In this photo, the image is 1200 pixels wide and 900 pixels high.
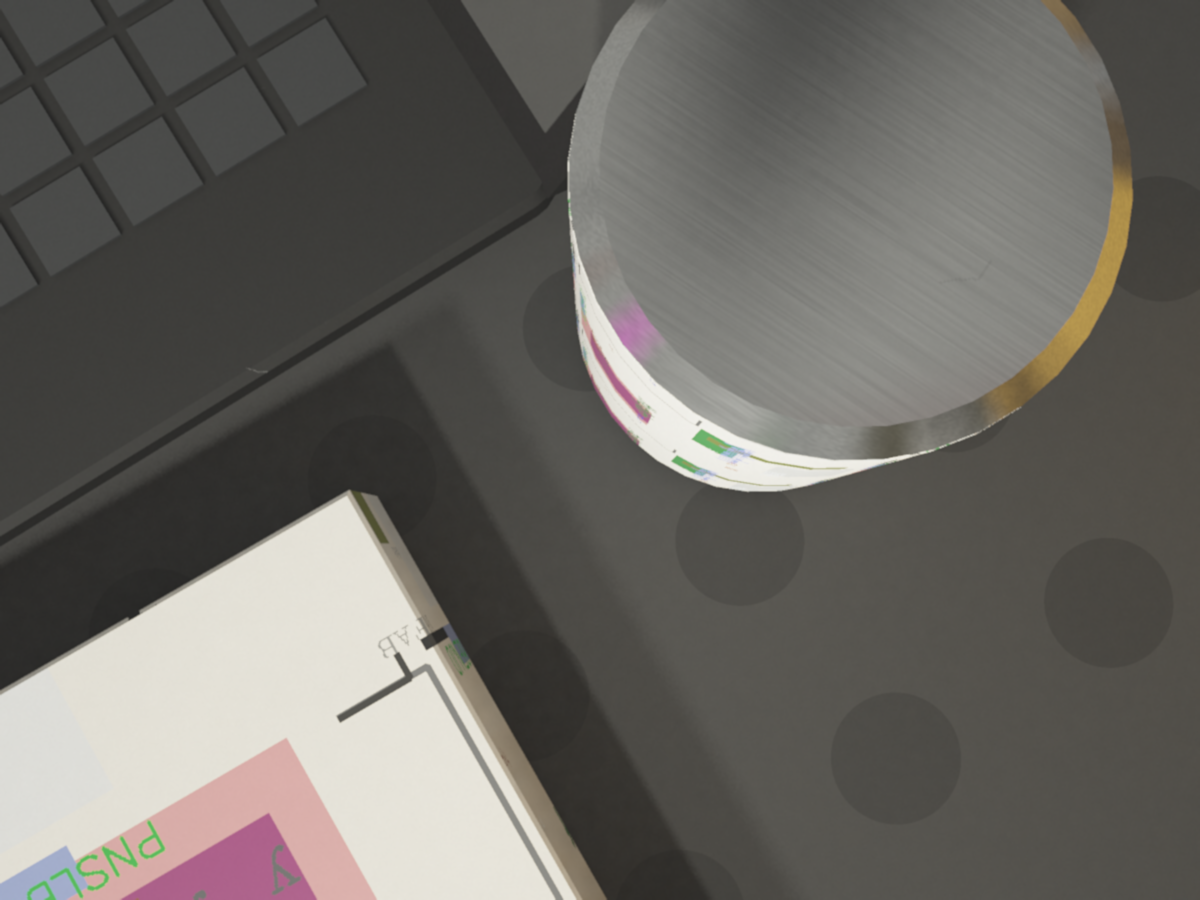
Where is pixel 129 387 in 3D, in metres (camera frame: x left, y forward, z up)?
(0.093, 0.275, 0.012)

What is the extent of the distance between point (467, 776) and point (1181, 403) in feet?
0.536

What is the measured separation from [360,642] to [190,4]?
13.3 centimetres

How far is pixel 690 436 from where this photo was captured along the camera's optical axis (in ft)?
0.684

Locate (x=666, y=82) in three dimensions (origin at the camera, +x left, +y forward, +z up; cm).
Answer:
(-0.9, 17.9, 4.7)

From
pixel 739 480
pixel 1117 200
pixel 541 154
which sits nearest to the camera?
pixel 1117 200

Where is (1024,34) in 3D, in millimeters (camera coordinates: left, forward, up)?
(-55, 180, 54)

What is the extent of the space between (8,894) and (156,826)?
2.8cm

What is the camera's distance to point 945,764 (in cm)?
28.2

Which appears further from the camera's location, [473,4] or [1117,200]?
[473,4]

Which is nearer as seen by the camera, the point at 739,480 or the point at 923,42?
the point at 923,42

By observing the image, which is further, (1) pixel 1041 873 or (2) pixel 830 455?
(1) pixel 1041 873

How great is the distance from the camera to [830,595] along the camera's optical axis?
28.5 cm

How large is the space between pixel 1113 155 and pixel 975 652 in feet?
0.432

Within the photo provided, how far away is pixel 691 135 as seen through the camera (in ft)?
0.587

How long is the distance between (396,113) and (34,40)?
0.074 meters

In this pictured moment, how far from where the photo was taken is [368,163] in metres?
0.278

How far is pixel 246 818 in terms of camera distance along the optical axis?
0.248 metres

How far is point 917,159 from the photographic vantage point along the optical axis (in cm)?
17.9

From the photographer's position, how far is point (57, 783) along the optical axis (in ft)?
0.813

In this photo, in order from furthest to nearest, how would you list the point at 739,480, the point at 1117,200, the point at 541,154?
the point at 541,154 > the point at 739,480 > the point at 1117,200

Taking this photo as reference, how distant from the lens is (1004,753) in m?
0.283

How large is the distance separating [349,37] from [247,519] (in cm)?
9.9
